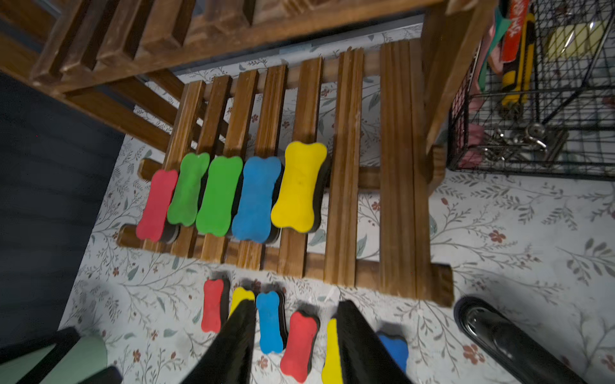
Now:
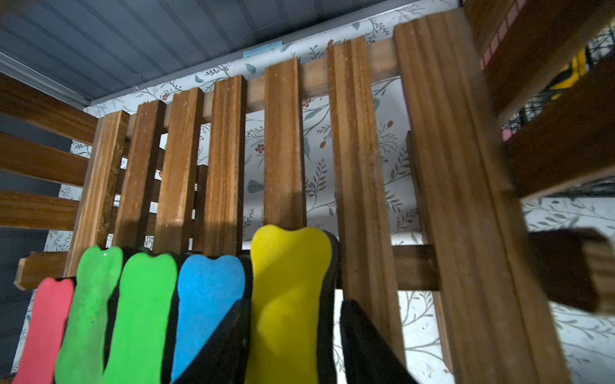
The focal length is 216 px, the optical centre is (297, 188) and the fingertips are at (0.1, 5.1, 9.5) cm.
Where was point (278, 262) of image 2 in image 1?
[299, 158]
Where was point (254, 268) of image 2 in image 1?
[287, 160]
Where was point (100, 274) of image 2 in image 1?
[195, 167]
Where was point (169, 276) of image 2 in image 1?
[238, 166]
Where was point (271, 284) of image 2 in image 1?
[293, 168]
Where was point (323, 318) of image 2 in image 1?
[318, 183]
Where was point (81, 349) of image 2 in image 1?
[184, 202]
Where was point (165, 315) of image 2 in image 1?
[235, 185]
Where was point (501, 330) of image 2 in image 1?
[403, 198]
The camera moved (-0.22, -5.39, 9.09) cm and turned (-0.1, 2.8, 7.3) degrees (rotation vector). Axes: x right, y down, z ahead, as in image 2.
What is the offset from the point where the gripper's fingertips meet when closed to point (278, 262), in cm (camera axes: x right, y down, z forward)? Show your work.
Match in image 1: (299, 158)
Lens distortion: small, but non-square pixels can throw off triangulation
Depth by eye ≈ 9.1 cm
Right of the camera ≈ -0.8 cm
Down from the camera ≈ 2.9 cm
From the fingertips = (right, down, depth) - fingertips = (-0.8, 2.9, 9.1) - (0.1, 5.1, 9.5) = (-0.9, -2.2, -0.4) cm
If I closed now, would that point be between the fingertips? no
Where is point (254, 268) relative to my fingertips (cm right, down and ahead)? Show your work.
Match in image 1: (287, 160)
Lens distortion: small
Corrected for the turn = (287, 160) rotated by (0.1, -2.8, -7.3) degrees = (273, 162)
Shift in y = 162 - 268 = -106 px
Pixels from centre = 162 - 188 = -26 px
Depth = (focal length · move down - pixels from centre · move ahead) / shift = (216 · (-5.39) - (-26) · 9.09) / (-106) = (-1164.24 - (-236.34)) / (-106) = -927.9 / (-106) = 8.8 cm
Right of the camera ≈ -1.7 cm
Down from the camera ≈ 3.0 cm
From the fingertips = (right, down, depth) - fingertips = (-1.7, 3.0, 8.8) - (0.1, 5.1, 9.5) = (-1.8, -2.1, -0.7) cm
If I closed now, would that point be between the fingertips? no
